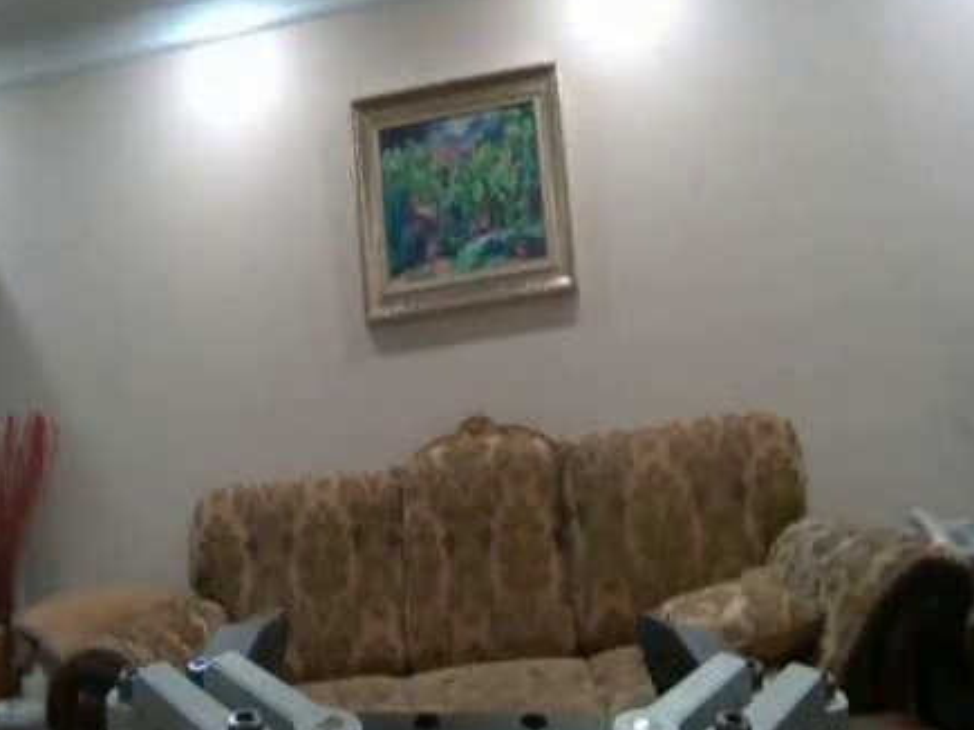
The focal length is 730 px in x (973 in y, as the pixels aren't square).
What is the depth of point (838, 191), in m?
2.63
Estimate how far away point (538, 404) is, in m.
2.73
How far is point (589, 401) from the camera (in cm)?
270.7
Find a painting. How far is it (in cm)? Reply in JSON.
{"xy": [460, 157], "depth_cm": 278.9}
